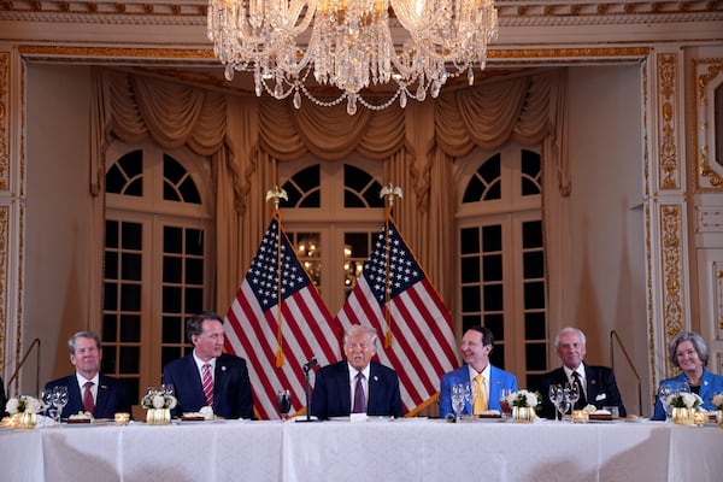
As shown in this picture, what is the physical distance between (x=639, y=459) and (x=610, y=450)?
15 centimetres

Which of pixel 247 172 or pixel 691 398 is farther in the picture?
pixel 247 172

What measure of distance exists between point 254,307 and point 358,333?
3.13 meters

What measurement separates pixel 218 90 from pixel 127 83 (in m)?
1.07

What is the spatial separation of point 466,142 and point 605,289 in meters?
2.32

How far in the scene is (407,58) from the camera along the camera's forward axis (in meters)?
6.99

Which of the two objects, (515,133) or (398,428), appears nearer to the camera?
(398,428)

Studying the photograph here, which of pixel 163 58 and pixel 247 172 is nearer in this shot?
pixel 163 58

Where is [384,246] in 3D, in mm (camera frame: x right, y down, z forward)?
(215, 50, 10109)

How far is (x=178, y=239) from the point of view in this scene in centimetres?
1190

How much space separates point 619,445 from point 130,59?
18.9ft

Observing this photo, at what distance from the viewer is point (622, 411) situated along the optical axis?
284 inches

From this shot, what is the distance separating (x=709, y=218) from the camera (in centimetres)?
930

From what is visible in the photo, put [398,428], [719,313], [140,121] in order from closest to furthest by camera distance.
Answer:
[398,428] → [719,313] → [140,121]

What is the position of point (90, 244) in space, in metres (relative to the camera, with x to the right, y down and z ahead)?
(-2.65, 0.03, 10.81)

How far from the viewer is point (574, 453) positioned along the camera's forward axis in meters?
5.47

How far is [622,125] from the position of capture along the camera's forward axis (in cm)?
1023

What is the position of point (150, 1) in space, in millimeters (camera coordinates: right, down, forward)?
(-1770, -2002, 9250)

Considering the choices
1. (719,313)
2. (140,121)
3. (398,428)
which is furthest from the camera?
(140,121)

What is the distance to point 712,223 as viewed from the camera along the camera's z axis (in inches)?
366

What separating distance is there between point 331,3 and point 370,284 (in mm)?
3863

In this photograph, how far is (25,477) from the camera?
535cm

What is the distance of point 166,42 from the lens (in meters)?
9.48
